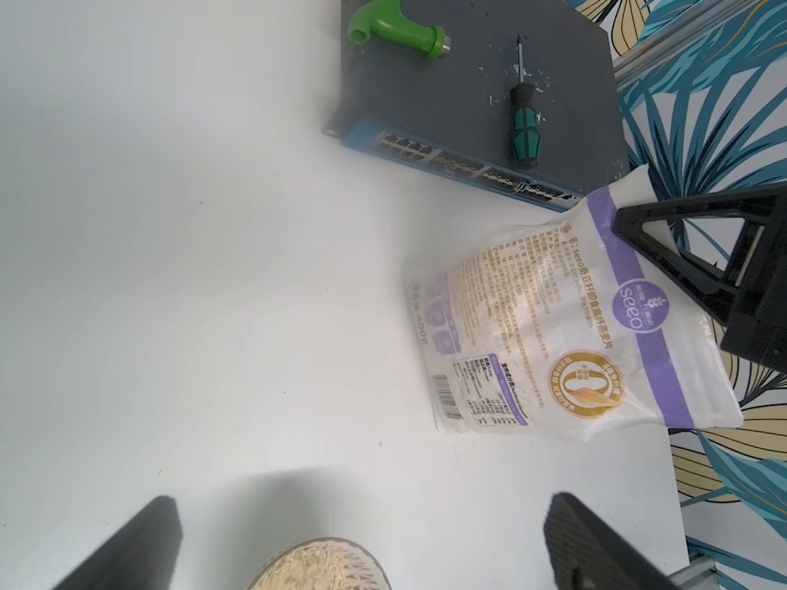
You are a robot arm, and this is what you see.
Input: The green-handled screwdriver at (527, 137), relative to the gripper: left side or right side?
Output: right
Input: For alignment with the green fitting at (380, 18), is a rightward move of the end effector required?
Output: yes
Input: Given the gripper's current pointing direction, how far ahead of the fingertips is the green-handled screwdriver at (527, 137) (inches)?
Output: 14.7
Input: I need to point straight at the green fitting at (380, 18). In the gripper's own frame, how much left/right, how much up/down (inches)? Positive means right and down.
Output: 0.7, -5.2
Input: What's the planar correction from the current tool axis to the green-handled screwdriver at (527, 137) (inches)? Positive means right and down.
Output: 6.9, -1.4
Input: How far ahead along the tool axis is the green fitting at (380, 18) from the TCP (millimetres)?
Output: 351
